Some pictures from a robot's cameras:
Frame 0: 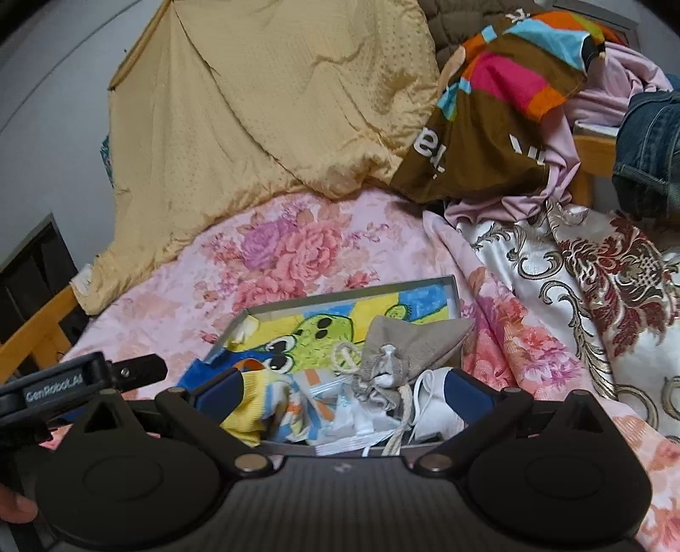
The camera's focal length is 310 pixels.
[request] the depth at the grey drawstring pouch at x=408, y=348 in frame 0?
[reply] The distance between the lens and the grey drawstring pouch at x=408, y=348 in frame 0 is 247 millimeters.
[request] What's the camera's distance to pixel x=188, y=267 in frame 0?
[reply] The depth of pixel x=188, y=267 in frame 0 is 676 millimeters.
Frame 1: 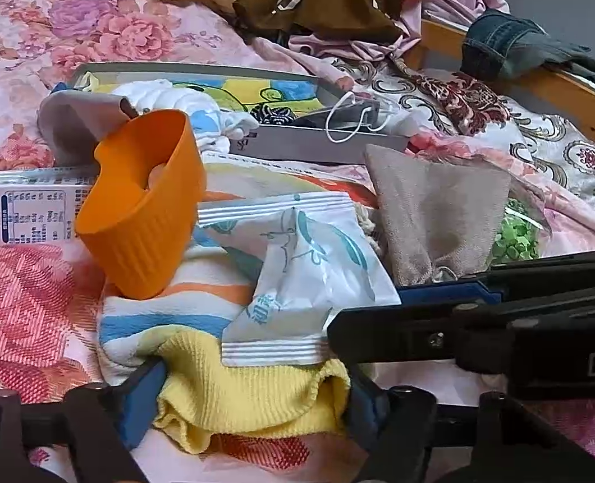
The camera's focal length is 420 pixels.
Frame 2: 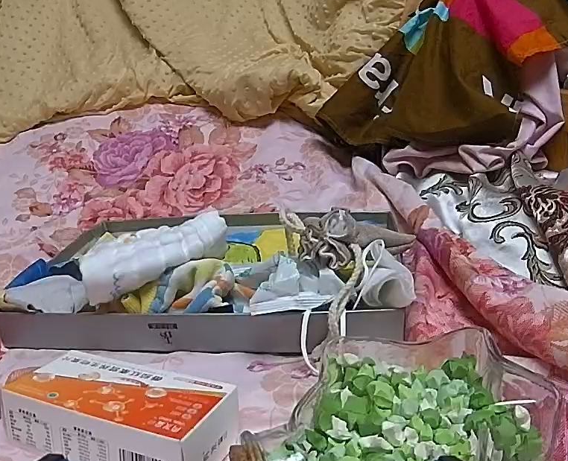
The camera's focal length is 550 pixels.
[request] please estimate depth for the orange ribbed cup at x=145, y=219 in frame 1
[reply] The distance between the lens and the orange ribbed cup at x=145, y=219 in frame 1 is 146 millimeters.
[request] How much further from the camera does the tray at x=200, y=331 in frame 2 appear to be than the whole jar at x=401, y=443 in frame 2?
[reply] The distance from the camera to the tray at x=200, y=331 in frame 2 minus the distance to the whole jar at x=401, y=443 in frame 2 comes out to 162 millimeters.
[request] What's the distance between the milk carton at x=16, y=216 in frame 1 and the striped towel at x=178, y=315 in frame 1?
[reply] The milk carton at x=16, y=216 in frame 1 and the striped towel at x=178, y=315 in frame 1 sit about 119 millimeters from each other.
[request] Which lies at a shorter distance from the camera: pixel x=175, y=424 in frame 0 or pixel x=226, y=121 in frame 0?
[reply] Of pixel x=175, y=424 in frame 0 and pixel x=226, y=121 in frame 0, the lower depth value goes to pixel x=175, y=424 in frame 0.
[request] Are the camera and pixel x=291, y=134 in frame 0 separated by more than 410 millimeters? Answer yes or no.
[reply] yes
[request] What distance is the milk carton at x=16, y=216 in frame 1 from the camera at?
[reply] The milk carton at x=16, y=216 in frame 1 sits 187 millimeters from the camera.
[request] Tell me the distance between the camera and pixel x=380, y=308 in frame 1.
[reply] From the lens, pixel x=380, y=308 in frame 1 is about 132 millimeters away.
